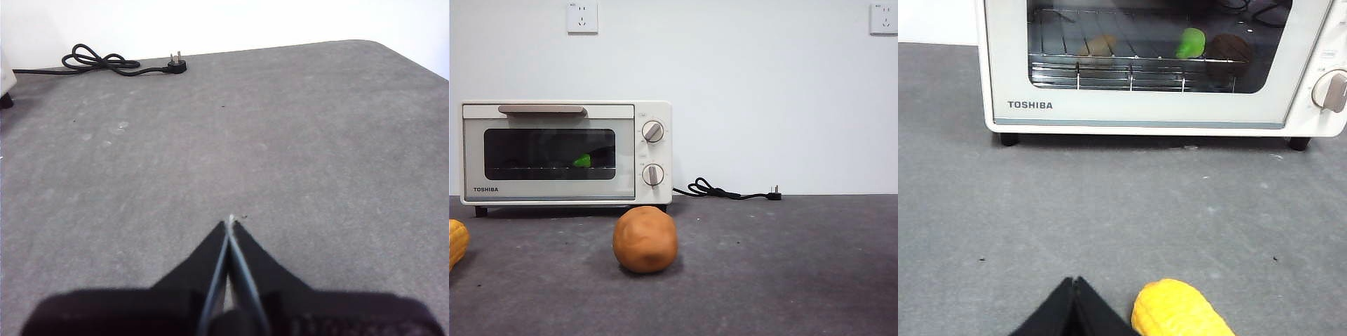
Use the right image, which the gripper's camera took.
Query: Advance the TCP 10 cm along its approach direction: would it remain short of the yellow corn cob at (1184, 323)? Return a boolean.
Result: false
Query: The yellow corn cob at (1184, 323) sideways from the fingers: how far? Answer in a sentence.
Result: The lateral offset of the yellow corn cob at (1184, 323) from the gripper fingertips is 55 mm right.
